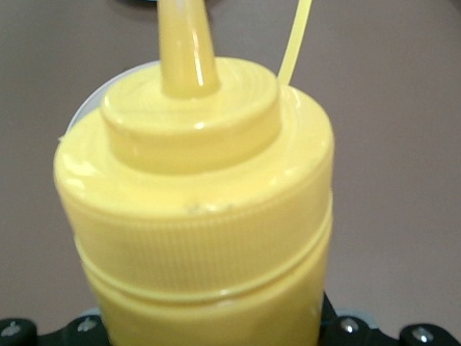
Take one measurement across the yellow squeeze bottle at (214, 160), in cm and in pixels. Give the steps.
Physical span ~ 5.2 cm
Edge pixels: (55, 160), (331, 160)
Span in the image = 331 - 55 = 276 px
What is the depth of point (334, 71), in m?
0.461
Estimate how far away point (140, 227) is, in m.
0.064
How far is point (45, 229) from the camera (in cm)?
36.8
